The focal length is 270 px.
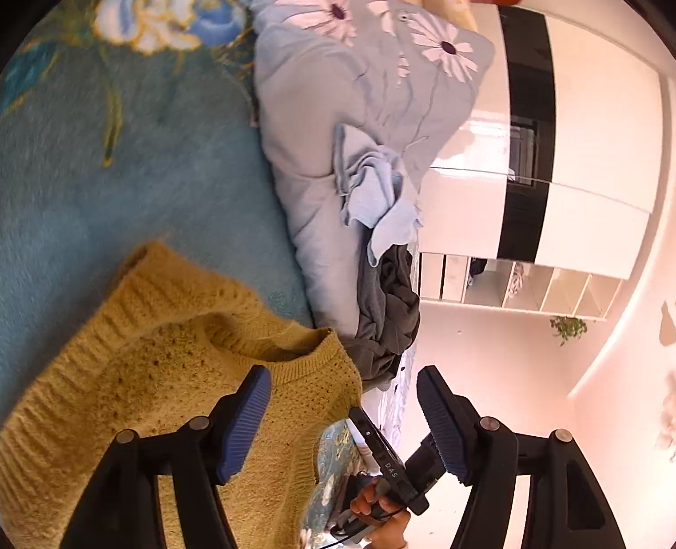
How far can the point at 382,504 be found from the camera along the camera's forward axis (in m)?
0.267

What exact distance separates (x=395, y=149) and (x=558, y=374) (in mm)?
3211

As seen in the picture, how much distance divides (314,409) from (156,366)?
0.219 m

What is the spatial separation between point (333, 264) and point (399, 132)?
463 mm

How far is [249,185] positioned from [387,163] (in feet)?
0.571

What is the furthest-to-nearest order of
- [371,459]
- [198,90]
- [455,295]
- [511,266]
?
[455,295] > [511,266] > [371,459] > [198,90]

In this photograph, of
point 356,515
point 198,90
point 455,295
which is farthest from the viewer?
point 455,295

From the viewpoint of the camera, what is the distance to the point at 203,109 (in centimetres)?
17.1

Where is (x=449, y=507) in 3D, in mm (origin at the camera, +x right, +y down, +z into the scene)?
(935, 1914, 1493)

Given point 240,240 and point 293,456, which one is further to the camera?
point 293,456

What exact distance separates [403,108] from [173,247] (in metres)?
0.570

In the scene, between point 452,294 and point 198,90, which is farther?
point 452,294

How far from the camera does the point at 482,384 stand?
2.509 metres

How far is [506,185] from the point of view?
133.6 cm

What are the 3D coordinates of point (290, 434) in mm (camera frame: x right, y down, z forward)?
(-61, 198, 294)

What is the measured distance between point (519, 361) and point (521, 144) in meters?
2.496

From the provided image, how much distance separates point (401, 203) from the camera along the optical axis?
1.246 feet

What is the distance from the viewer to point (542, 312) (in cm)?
174.9

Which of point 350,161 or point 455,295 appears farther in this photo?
point 455,295

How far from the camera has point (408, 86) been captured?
48.5cm

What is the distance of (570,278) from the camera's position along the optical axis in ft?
5.739

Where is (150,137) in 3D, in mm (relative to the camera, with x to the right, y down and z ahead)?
(-125, -95, 134)

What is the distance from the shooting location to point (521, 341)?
2.770 meters
